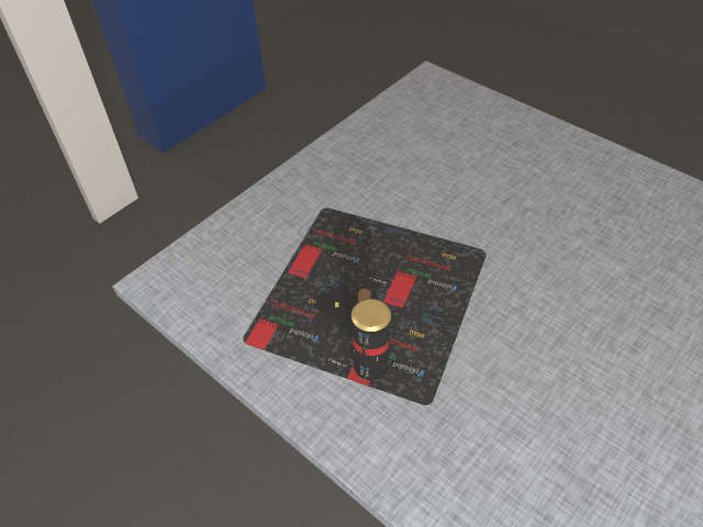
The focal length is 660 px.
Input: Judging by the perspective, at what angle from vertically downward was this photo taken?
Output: About 41 degrees.
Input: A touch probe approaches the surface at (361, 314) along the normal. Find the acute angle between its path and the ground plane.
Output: About 90 degrees.
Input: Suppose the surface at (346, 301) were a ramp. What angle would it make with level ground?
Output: About 0 degrees.
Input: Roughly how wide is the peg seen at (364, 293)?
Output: About 19 mm.
